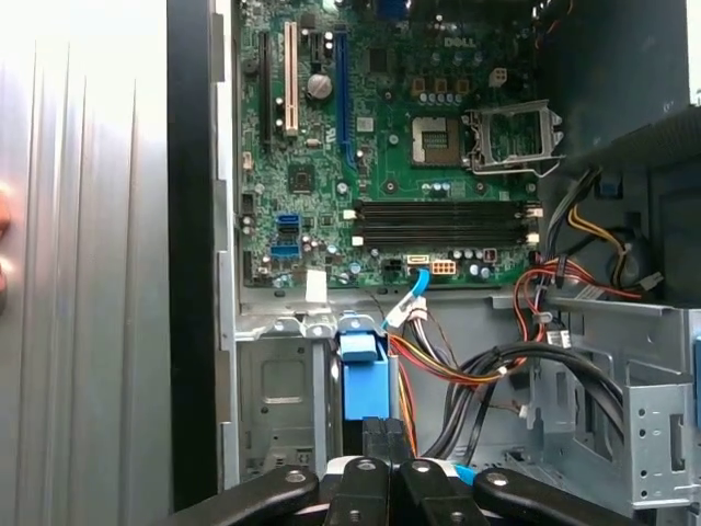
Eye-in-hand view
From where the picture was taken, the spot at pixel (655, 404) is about 8.4 inches away.
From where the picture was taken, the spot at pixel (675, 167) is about 13.7 inches away.
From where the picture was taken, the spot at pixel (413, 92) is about 13.9 inches away.
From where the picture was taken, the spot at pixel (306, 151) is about 13.6 inches away.
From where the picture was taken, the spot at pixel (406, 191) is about 13.8 inches away.
